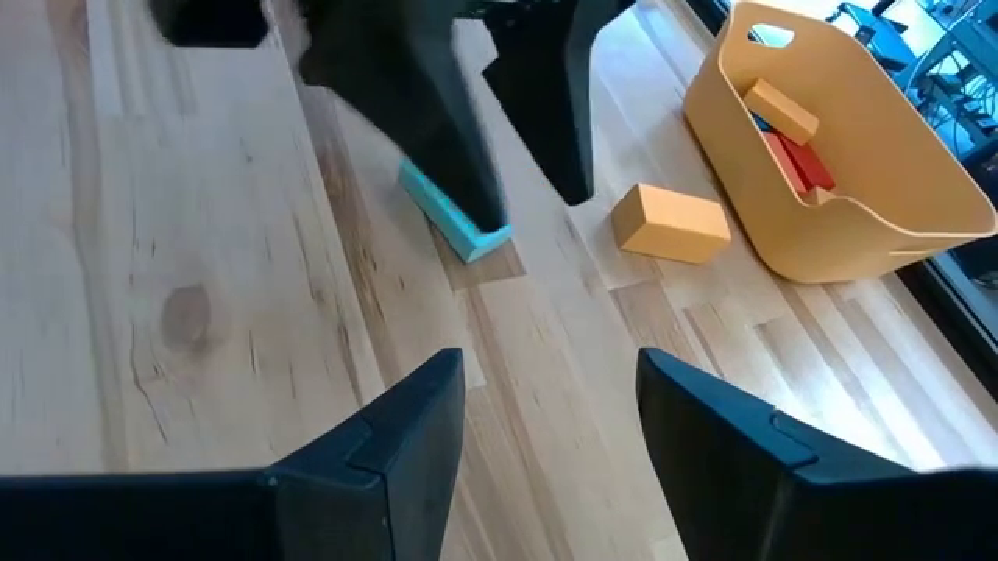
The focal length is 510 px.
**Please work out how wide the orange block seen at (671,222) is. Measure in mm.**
Roughly 39 mm.

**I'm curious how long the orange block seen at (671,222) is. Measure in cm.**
Roughly 7 cm.

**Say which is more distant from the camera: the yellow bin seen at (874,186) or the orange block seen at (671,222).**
The yellow bin.

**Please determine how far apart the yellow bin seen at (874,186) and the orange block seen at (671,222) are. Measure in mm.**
Roughly 213 mm.

